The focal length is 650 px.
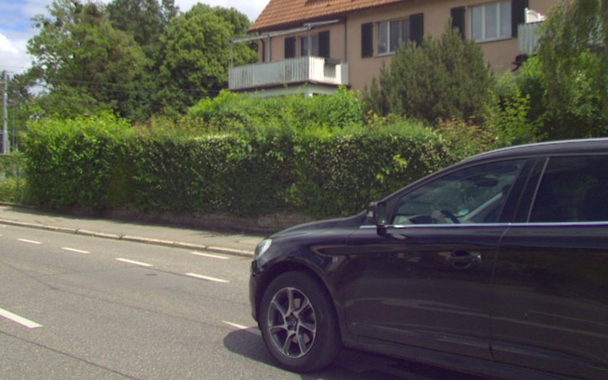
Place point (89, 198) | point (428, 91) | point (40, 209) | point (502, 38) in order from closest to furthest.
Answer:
1. point (428, 91)
2. point (89, 198)
3. point (40, 209)
4. point (502, 38)

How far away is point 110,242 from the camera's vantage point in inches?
513

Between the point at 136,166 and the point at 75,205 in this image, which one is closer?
the point at 136,166

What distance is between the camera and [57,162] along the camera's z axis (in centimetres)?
1830

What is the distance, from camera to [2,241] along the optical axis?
42.5 feet

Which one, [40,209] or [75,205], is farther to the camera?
[40,209]

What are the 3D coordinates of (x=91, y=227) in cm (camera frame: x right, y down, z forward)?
(-508, 87, 1536)

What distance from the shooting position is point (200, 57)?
2429 inches

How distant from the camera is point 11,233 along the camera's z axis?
47.9 feet

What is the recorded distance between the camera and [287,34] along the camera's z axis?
2720cm

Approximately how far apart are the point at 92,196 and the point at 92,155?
1082 mm

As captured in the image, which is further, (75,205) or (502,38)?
(502,38)

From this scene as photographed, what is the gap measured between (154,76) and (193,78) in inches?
385

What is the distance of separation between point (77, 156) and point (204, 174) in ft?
16.5

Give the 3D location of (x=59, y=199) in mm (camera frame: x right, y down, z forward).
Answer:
(-7157, 284, 18697)

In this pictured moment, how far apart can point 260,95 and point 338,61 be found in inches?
128

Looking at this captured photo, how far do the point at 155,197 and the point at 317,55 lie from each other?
1245 cm

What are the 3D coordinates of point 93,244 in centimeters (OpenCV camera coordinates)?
(-416, 105, 1274)

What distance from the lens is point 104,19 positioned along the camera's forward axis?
60.8 metres

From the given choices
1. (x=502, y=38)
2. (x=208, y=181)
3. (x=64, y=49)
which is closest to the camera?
(x=208, y=181)

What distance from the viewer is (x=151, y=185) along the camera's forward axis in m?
16.0

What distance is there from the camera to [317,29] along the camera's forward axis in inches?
1031

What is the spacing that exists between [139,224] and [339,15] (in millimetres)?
13478
